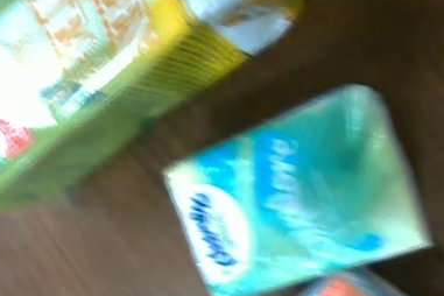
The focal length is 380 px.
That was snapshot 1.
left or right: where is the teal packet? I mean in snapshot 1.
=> Right.
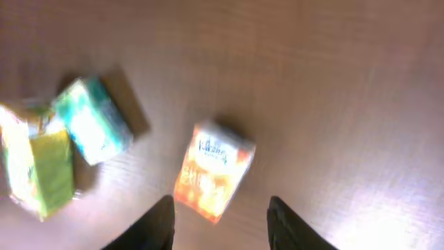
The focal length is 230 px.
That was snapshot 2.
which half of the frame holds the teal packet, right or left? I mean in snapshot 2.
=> Left.
